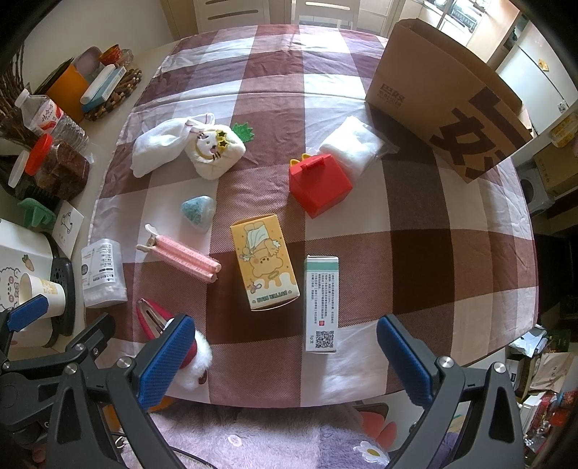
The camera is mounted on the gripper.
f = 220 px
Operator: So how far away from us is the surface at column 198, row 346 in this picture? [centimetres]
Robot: Approximately 18.9 cm.
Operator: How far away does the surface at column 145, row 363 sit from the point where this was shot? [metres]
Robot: I'd estimate 0.065 m.
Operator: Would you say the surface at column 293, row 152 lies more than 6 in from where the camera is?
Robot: yes
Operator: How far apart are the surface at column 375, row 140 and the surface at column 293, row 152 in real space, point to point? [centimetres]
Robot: It comes to 10.8 cm.
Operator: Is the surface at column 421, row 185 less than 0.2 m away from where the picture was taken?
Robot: no
